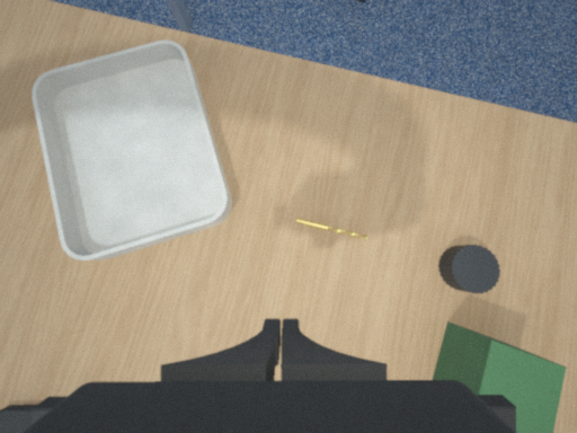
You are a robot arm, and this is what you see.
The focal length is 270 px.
**Find the depth of the tray at [129, 151]. (in cm)**
about 28.3 cm

**How far away does the cap at [469, 268] sit from the point where this was shot (cm)?**
about 24.9 cm

**Work out how far the cap at [469, 268] is from the tray at [129, 151]. (in cm)**
about 35.6 cm

**what is distance between the spot at pixel [370, 220] and the spot at pixel [389, 108]
(in cm)**
about 12.6 cm

